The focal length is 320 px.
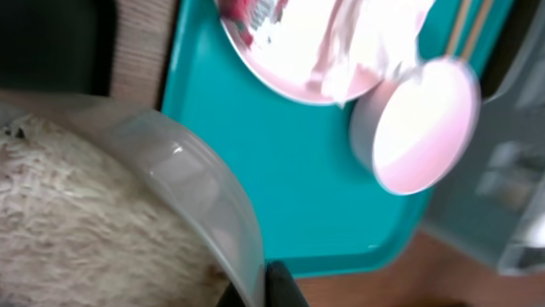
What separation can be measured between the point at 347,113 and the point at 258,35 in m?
0.113

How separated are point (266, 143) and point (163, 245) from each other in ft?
0.559

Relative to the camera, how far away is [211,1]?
212 millimetres

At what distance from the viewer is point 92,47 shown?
189 mm

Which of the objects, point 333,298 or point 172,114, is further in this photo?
point 333,298

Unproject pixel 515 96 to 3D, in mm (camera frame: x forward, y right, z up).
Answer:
(329, 246, 57)

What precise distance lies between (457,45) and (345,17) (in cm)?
16.0

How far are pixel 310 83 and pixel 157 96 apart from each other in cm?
11.7

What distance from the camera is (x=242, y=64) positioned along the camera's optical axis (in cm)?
23.5

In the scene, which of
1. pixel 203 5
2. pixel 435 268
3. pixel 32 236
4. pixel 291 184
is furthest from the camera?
pixel 435 268

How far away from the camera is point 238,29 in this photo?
203 mm

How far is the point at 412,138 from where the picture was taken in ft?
1.083

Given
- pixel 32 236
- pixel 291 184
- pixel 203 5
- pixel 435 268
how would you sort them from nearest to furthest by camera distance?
pixel 32 236 → pixel 203 5 → pixel 291 184 → pixel 435 268

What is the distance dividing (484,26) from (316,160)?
0.222 m

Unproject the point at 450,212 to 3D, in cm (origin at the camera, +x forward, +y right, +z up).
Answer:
(37.3, 20.6, -6.8)

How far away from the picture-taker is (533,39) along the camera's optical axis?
0.319 m

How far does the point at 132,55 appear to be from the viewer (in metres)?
0.203

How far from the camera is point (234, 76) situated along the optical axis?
23.6 centimetres

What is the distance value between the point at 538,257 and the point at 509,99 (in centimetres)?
18.0

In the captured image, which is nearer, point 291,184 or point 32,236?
point 32,236

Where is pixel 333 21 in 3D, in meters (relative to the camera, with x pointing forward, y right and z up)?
(0.252, 0.047, 0.103)

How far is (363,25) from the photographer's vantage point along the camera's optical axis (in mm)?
234
